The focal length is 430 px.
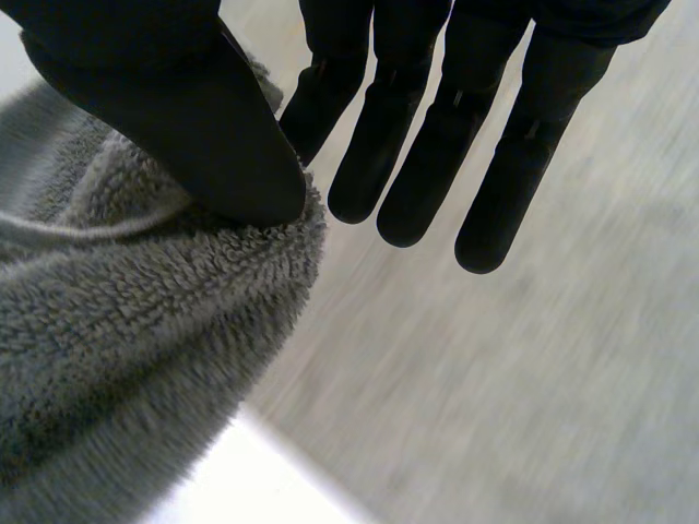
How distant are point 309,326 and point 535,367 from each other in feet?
1.085

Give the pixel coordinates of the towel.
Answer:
[109,361]

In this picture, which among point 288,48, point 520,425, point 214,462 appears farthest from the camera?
point 288,48

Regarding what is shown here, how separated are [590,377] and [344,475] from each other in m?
0.355

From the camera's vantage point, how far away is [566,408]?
553mm

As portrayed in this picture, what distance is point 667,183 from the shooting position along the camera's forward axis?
556mm

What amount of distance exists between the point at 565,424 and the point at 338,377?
12.36 inches

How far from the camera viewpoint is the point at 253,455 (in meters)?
0.513

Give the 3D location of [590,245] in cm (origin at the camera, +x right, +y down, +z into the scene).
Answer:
(32.8, -1.8, 57.3)

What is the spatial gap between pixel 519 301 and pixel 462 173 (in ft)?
0.670

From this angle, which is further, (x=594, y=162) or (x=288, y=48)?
(x=288, y=48)

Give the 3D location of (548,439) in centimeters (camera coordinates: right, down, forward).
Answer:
(26.4, 23.5, 55.5)

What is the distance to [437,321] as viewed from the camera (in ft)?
2.035

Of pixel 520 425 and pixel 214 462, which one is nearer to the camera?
pixel 214 462

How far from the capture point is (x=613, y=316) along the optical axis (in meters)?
0.553

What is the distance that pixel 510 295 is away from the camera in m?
0.595

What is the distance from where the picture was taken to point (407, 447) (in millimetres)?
607

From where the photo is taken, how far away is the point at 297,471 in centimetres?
54.0
